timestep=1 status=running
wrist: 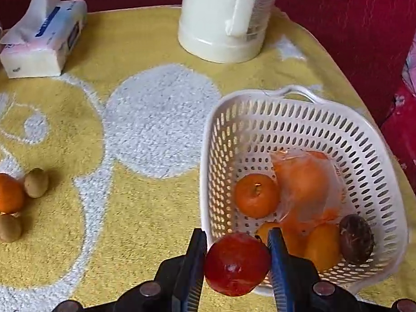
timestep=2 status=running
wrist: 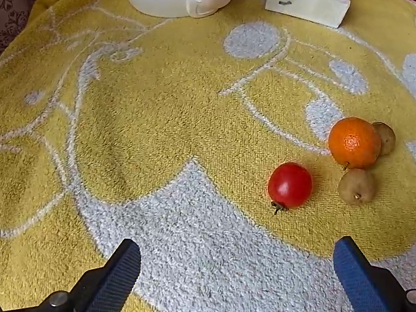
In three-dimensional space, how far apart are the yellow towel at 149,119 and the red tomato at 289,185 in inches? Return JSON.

{"value_in": 4.5}

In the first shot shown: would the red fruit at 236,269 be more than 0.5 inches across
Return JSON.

{"value": true}

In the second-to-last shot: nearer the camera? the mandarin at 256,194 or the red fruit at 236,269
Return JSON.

{"value": "red fruit"}

